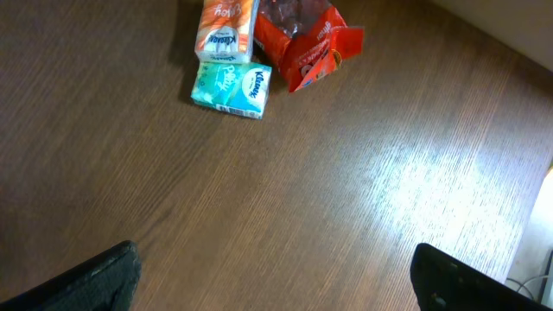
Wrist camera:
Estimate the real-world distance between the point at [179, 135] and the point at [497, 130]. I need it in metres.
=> 0.389
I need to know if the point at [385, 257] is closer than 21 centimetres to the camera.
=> Nope.
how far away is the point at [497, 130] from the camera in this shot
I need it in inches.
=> 13.8
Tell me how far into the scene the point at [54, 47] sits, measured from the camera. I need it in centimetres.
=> 30.2
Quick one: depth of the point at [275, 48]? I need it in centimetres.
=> 29.7
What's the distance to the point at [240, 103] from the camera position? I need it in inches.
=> 11.4
